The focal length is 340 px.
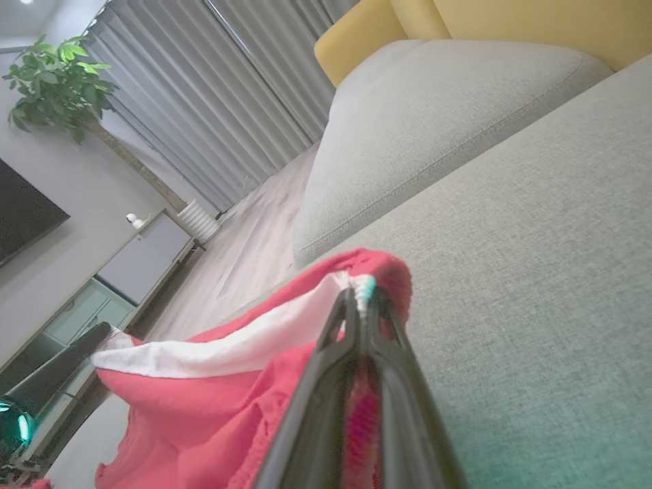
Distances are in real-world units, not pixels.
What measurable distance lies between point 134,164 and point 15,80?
0.972 meters

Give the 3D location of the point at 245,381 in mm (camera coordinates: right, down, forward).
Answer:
(-40, 67, 164)

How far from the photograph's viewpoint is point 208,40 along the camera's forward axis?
10.868 ft

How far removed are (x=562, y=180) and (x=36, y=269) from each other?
2.887 metres

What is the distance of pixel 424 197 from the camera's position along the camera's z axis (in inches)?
12.66

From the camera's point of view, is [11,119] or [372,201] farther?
[11,119]

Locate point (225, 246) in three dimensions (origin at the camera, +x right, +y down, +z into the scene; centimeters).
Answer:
(-78.5, 2.3, 272.4)

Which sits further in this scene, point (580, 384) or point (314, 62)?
point (314, 62)

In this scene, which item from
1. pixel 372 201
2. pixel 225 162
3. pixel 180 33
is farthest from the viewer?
pixel 225 162

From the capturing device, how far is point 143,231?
8.847ft

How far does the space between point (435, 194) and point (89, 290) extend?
2.409 m

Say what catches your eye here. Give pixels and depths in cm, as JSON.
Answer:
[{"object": "plant", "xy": [60, 82], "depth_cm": 272.5}, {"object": "garment", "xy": [209, 401], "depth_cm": 17.6}]

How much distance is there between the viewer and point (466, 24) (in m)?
0.987

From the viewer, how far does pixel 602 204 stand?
165 millimetres

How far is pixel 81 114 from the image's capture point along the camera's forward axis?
301.3 centimetres

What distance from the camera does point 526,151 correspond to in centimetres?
26.1

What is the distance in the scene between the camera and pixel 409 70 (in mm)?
918

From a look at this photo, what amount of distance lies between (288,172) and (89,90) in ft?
5.477
